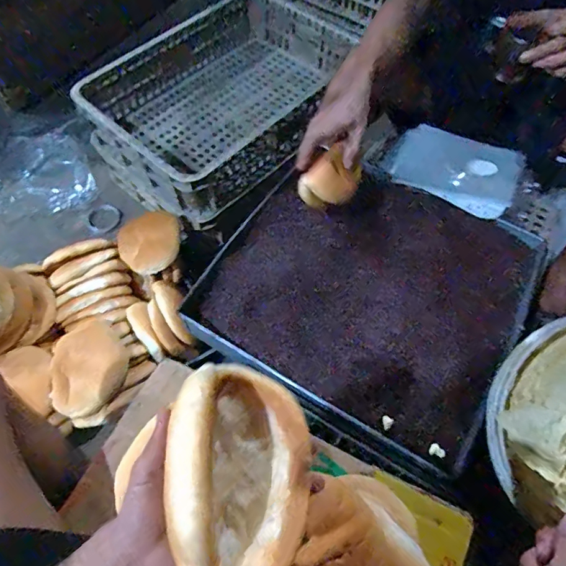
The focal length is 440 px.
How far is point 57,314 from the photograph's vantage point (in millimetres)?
949

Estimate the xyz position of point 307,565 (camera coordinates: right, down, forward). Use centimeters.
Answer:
(2.3, 26.7, 41.9)

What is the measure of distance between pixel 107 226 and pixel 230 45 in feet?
2.106

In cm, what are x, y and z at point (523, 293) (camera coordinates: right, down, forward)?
(40.8, 1.8, 75.0)

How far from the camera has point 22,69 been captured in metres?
1.119

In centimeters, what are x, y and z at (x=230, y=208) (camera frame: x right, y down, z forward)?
(-13.0, -18.3, 109.4)

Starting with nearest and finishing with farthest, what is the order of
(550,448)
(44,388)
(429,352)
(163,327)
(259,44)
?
(550,448) < (429,352) < (44,388) < (163,327) < (259,44)

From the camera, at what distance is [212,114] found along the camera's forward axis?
1273mm

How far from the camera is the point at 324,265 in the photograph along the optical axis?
0.738 metres

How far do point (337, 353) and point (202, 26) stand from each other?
3.527 feet

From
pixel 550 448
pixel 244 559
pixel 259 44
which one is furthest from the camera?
pixel 259 44

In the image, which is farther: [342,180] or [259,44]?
[259,44]

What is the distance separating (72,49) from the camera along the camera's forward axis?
46.20 inches

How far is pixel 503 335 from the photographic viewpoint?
2.293 ft

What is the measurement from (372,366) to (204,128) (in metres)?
0.890

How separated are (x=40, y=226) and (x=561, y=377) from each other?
1.324m

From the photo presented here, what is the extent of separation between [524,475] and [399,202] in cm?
47.6

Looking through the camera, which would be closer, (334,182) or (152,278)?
(334,182)

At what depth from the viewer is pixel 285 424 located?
1.056 ft

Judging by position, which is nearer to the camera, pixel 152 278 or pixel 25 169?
pixel 152 278

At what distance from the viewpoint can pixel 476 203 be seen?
33.14 inches

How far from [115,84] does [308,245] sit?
30.65 inches

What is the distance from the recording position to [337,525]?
43.2 centimetres
